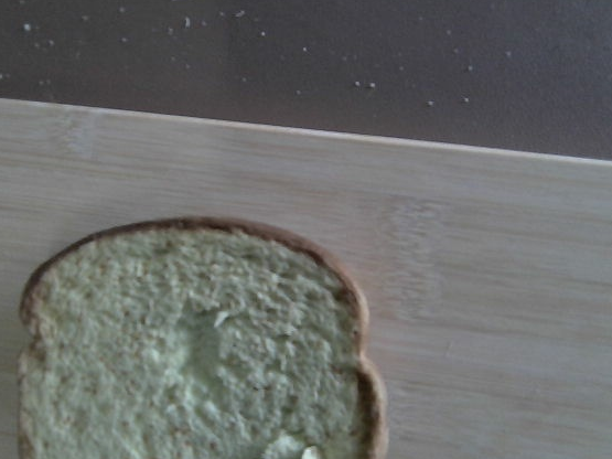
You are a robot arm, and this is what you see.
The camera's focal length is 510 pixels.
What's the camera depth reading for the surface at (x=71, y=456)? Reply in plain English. The camera's distance to the surface at (x=71, y=456) comes out to 0.145 m.
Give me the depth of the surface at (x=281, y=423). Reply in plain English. The surface at (x=281, y=423) has a depth from the camera of 0.142 m.
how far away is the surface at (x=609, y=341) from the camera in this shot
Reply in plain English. From where the picture was taken, the surface at (x=609, y=341) is about 0.156 m away.
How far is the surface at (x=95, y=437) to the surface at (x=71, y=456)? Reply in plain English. The surface at (x=95, y=437) and the surface at (x=71, y=456) are 0.009 m apart.
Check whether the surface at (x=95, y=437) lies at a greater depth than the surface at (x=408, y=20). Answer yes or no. no
